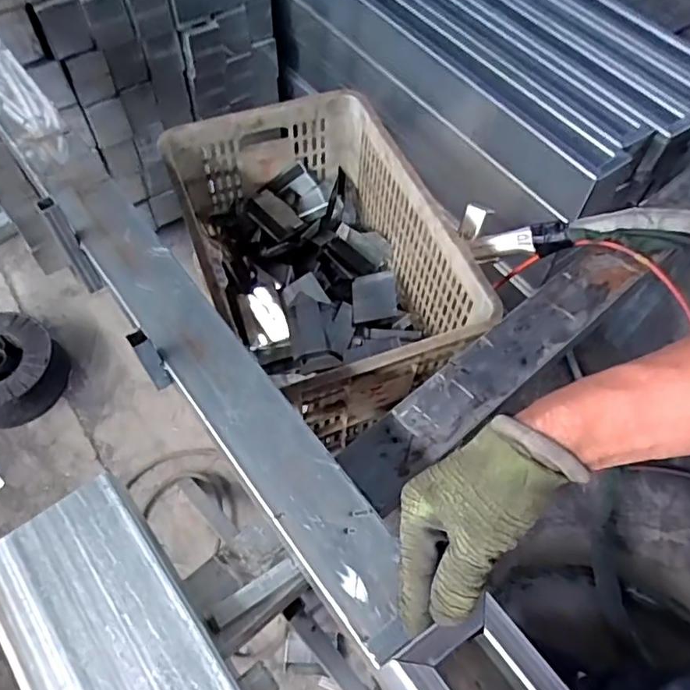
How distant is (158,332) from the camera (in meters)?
0.597

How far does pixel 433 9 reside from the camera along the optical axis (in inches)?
42.84

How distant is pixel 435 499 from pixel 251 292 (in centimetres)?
69.0

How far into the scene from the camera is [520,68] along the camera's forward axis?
100.2 centimetres

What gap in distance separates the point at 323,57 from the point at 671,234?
2.930 feet

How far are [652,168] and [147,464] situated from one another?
1159mm

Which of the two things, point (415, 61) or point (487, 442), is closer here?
point (487, 442)

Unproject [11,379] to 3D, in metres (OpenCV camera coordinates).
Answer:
(-0.743, 0.079, 1.255)

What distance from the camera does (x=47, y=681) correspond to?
46.1 centimetres

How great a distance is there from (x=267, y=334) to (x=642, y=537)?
940mm

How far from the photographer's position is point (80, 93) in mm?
1200

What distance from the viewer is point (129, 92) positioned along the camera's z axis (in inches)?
49.65

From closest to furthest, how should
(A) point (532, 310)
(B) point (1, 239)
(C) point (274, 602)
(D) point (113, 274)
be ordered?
1. (C) point (274, 602)
2. (D) point (113, 274)
3. (A) point (532, 310)
4. (B) point (1, 239)

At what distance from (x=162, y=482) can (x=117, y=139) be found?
0.776 metres

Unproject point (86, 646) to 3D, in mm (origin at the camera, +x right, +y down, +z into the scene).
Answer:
(-225, 263, 476)

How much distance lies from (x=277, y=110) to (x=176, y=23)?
416 mm

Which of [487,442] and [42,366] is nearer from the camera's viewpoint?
[487,442]

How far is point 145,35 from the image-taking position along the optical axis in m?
1.187

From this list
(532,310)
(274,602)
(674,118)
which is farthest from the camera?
(674,118)

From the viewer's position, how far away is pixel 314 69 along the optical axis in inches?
54.50

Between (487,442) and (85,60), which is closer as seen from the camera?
(487,442)

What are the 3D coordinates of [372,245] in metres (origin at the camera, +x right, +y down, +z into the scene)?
(0.048, -0.175, 1.039)

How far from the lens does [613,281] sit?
0.777 meters
